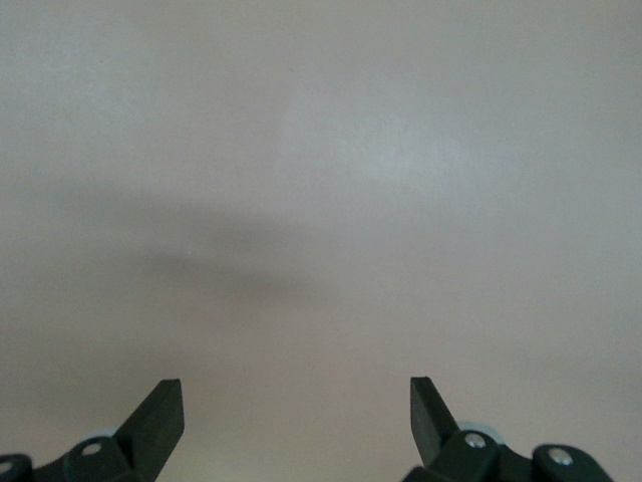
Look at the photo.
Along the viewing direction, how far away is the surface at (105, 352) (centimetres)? Depth: 54.2 centimetres.
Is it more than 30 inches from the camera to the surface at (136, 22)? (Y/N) N
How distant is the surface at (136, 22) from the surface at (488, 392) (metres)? It comes to 0.678 metres.
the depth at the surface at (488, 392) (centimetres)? About 54.6 centimetres from the camera.
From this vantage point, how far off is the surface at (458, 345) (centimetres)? Its depth is about 53.7 centimetres.
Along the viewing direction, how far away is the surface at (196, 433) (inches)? Somewhere near 21.9 inches.
